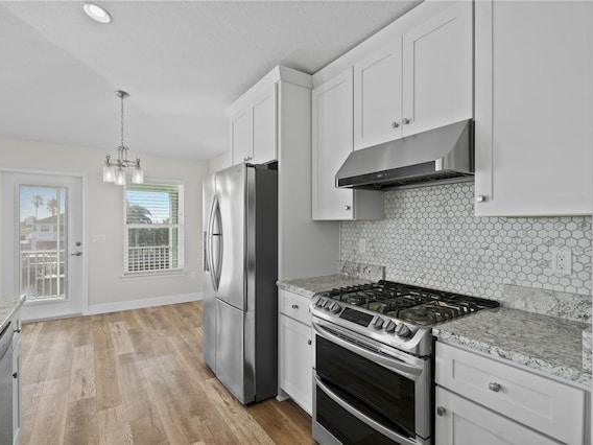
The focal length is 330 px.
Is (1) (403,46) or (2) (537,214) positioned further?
(1) (403,46)

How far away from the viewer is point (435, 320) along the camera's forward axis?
146 centimetres

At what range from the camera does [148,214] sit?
17.6ft

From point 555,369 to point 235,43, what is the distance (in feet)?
7.65

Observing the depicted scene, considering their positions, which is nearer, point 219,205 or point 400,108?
point 400,108

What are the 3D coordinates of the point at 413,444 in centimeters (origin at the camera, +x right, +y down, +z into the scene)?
(50, 95, 142)

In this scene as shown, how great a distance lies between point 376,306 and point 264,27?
1.76 metres

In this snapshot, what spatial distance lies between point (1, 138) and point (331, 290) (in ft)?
16.2

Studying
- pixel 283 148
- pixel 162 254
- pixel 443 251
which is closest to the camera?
pixel 443 251

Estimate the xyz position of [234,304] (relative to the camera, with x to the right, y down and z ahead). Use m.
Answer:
(-0.49, 0.64, 2.53)

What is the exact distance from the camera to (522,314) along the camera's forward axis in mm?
1588

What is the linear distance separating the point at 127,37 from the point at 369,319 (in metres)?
2.22

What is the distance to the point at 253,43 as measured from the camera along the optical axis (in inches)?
85.3

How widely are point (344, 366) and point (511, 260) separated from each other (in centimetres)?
103

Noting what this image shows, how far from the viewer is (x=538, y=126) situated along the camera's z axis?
134 centimetres

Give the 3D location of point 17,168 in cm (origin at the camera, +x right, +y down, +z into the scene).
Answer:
(-378, -73, 433)

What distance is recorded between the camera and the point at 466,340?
1267 mm

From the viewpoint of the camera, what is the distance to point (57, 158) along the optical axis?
4596mm

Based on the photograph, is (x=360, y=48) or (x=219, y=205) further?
(x=219, y=205)

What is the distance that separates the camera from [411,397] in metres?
1.42

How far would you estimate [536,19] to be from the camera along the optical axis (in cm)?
136

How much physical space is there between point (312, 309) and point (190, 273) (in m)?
4.21

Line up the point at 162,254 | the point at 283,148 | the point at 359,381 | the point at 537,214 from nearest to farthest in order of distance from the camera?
the point at 537,214
the point at 359,381
the point at 283,148
the point at 162,254
